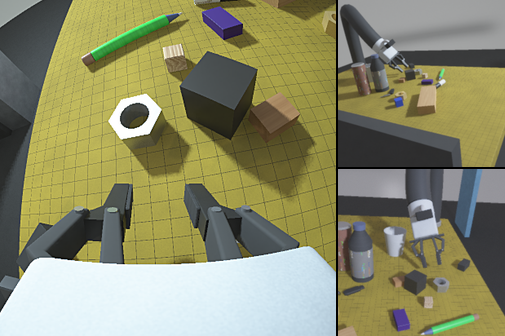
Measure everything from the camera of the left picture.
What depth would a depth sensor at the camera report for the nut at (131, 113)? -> 0.180 meters.
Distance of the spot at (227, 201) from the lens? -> 0.149 meters.
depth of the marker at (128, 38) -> 0.220 meters.
